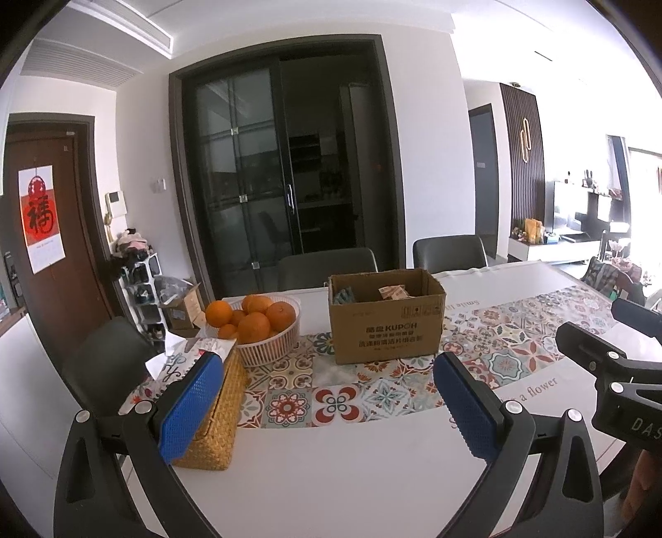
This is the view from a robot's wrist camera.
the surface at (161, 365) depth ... 32 centimetres
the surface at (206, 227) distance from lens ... 173 centimetres
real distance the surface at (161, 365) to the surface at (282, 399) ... 24 centimetres
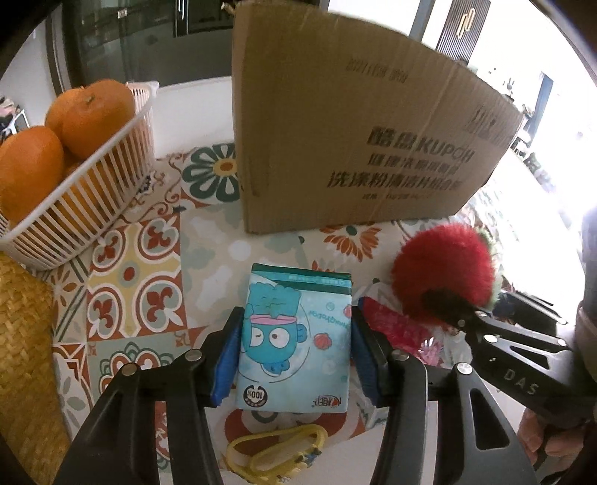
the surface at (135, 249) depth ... 15 centimetres
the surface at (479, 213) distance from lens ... 24 centimetres
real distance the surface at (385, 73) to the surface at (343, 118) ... 3 centimetres
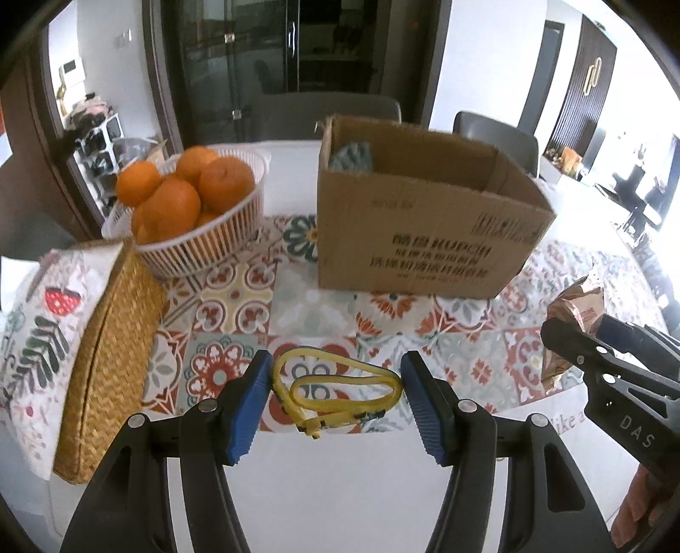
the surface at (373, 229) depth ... 22 centimetres
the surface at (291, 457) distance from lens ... 20 centimetres
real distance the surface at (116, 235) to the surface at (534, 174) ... 109 centimetres
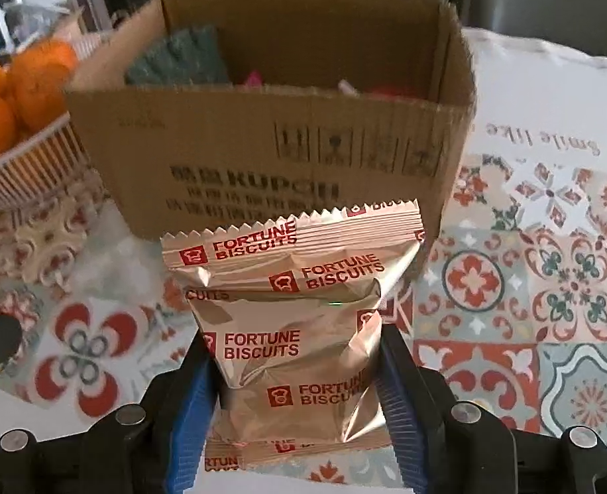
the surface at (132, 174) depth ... 25 centimetres
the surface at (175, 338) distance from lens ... 27 centimetres
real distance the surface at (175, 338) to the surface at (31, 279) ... 16 centimetres
